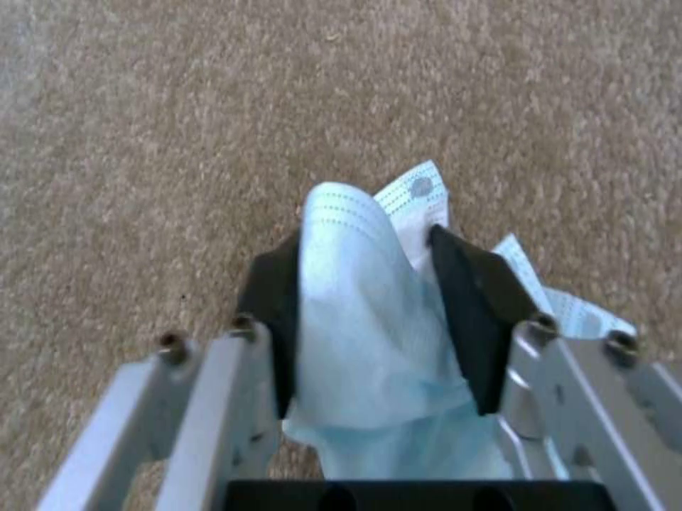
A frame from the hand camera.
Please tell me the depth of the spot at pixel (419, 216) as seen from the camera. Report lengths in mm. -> It's 133 millimeters away.
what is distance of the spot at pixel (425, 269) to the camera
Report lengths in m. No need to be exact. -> The camera is 0.12 meters from the spot at pixel (425, 269).
